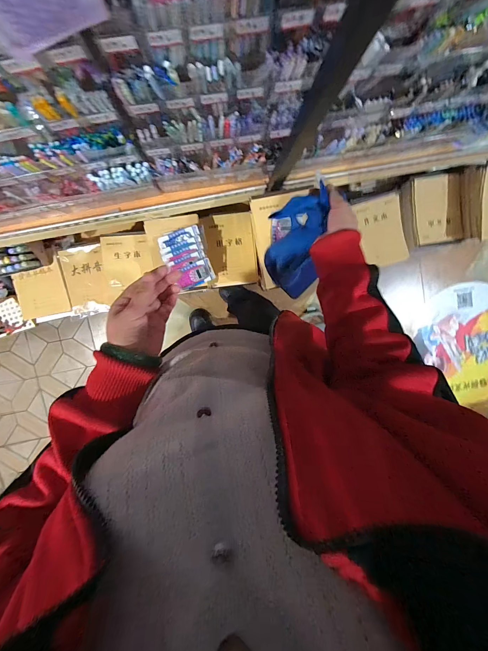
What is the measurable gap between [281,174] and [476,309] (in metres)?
1.255

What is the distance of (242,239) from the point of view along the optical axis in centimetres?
97.4

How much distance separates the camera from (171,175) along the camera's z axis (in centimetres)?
67.7

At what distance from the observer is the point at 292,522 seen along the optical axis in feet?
0.499

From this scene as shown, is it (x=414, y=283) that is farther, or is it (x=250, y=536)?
(x=414, y=283)

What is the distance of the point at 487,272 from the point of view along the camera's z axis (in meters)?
1.339

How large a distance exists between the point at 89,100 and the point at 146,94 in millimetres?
100

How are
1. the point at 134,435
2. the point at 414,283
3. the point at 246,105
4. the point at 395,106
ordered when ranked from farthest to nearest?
the point at 414,283
the point at 395,106
the point at 246,105
the point at 134,435

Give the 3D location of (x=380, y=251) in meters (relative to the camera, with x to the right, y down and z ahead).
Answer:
(0.507, -0.291, 1.046)

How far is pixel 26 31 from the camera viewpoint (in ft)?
0.620

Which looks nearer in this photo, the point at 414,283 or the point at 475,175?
the point at 475,175

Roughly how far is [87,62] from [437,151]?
889 millimetres

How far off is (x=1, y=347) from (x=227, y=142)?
4.414 ft

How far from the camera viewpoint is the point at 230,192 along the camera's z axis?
79.2 cm

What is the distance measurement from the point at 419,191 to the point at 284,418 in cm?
114.0

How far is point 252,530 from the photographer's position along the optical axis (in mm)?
174

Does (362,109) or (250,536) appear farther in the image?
(362,109)

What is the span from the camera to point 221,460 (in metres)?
0.197

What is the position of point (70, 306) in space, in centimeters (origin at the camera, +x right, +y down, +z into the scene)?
(-66.6, -8.7, 105.2)

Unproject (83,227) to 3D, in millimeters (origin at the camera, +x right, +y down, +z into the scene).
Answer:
(-592, -369, 982)

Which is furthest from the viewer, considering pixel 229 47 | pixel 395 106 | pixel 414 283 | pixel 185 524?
pixel 414 283

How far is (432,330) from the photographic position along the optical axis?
137.5 cm

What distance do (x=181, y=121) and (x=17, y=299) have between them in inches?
36.31
